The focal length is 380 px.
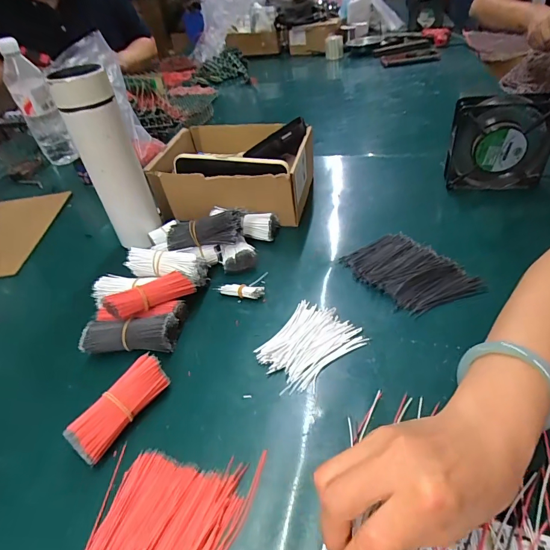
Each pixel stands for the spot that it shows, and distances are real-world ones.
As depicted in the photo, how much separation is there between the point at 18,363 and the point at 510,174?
65.8 cm

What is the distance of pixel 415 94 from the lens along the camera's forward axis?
0.932 metres

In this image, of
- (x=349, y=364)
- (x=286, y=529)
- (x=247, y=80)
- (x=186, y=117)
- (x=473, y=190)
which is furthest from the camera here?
(x=247, y=80)

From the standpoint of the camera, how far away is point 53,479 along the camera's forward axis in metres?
0.300

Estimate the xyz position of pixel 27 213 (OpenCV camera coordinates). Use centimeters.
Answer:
(-40.4, -10.1, 61.5)

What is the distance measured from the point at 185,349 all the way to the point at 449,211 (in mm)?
420

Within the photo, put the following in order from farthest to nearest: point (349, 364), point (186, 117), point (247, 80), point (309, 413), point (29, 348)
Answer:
point (247, 80), point (186, 117), point (29, 348), point (349, 364), point (309, 413)

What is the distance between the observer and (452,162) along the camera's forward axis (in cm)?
53.4

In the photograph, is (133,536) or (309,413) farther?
(309,413)

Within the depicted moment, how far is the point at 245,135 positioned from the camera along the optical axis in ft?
1.935

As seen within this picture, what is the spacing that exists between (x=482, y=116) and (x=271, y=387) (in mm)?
440

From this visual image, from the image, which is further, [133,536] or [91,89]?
[91,89]

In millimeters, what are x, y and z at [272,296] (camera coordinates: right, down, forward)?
(-3, 25, 430)

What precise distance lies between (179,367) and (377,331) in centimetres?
20.2

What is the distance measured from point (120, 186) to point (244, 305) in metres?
0.211

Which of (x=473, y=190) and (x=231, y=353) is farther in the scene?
(x=473, y=190)

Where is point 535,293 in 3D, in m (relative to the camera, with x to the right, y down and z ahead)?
(0.221, 0.016, 0.319)

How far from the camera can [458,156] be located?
52.7 cm

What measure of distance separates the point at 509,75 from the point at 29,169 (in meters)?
1.343

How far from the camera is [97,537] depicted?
0.263 m

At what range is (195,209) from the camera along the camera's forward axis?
54.7 cm

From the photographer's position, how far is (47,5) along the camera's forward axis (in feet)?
3.252

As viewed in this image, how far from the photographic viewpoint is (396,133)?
0.739m
